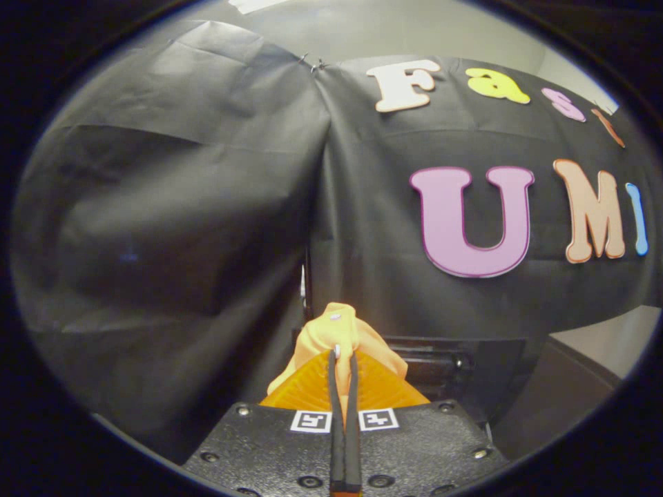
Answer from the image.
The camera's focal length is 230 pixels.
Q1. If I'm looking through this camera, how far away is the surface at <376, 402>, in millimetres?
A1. 71

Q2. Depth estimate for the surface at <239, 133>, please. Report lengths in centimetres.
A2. 40.3

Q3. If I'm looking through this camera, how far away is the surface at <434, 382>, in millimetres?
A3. 226

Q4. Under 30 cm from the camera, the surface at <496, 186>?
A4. no

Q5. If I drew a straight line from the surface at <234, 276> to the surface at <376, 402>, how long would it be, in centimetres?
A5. 37.3

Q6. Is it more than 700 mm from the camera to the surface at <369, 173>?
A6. no

